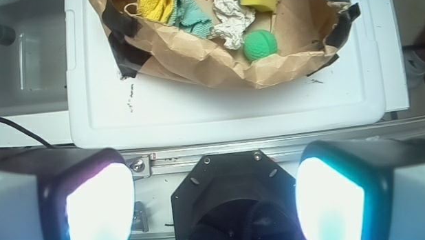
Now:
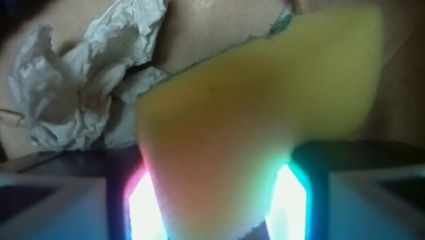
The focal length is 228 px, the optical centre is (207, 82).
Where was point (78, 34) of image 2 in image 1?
out of view
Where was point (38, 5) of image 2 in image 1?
out of view
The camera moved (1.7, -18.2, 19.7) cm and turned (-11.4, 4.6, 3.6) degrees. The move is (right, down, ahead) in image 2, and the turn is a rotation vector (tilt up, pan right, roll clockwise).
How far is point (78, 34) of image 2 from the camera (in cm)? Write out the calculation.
In image 1: out of view, so can't triangulate
Estimated depth ~ 6.5 cm
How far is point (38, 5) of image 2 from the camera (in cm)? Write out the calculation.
In image 1: out of view, so can't triangulate
Estimated depth ~ 6.3 cm
